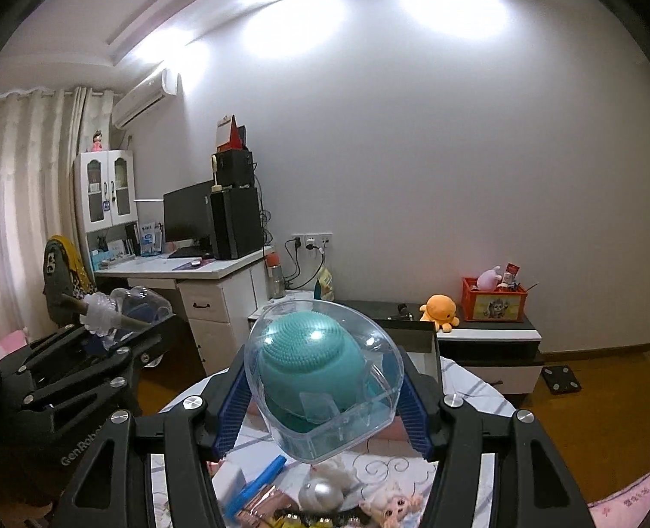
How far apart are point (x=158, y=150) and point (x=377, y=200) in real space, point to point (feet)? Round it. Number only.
6
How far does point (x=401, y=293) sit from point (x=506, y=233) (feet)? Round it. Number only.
2
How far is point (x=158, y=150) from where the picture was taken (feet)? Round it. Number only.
6
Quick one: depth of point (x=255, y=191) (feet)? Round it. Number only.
5
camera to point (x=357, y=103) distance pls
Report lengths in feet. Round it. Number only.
4
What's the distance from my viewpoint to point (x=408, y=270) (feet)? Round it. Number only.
5
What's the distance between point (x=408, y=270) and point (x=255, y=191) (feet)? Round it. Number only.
3
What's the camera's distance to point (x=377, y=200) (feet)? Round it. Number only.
4
